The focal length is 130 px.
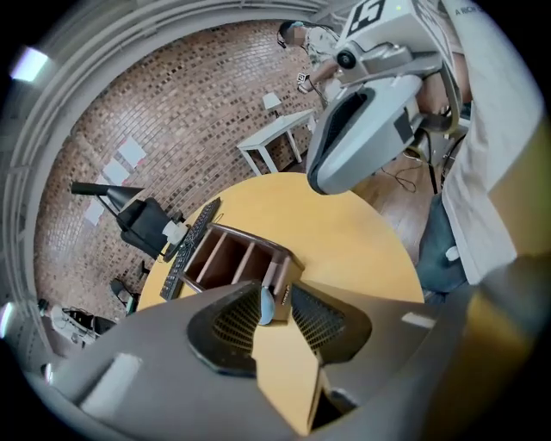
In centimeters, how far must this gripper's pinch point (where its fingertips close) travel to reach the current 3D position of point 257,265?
9.4

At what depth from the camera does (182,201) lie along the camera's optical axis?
4.573 feet

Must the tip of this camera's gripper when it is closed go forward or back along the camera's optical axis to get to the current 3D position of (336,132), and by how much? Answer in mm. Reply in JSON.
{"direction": "back", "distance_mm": 22}

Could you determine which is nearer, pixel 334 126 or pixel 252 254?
pixel 334 126

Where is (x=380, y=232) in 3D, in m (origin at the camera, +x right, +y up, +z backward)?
(0.183, -0.025, -0.188)

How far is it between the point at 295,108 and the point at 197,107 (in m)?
1.436

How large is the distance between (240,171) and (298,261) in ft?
5.587

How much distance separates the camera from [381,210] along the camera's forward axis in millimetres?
955

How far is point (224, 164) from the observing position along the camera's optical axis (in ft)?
4.959

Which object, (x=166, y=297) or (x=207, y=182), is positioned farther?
(x=207, y=182)

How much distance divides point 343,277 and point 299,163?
214.1cm

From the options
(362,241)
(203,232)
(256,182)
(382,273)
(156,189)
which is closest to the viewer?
(382,273)

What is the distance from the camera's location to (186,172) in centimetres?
129.6

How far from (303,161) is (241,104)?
1.251 meters

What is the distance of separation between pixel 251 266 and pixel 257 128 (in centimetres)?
187.6

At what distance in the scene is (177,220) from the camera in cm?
92.0

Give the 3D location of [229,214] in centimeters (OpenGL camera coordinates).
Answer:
(-16.6, 1.4, -45.8)

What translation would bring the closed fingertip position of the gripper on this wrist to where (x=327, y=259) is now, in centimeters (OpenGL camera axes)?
(8.2, -1.7, -9.9)

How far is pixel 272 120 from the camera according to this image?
1.586m

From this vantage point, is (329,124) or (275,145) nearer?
(329,124)

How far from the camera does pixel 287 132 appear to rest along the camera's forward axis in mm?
1727

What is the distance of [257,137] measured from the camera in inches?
50.12

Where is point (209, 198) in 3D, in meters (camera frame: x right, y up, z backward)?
(-0.849, 0.263, -1.570)

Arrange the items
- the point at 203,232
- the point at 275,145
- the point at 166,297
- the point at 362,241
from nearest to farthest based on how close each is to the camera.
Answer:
the point at 362,241 < the point at 166,297 < the point at 203,232 < the point at 275,145

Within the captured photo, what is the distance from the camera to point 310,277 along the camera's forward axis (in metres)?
0.203

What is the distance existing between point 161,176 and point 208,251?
158.3cm

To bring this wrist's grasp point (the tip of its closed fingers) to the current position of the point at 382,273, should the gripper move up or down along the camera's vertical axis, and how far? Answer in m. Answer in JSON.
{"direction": "down", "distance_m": 0.028}
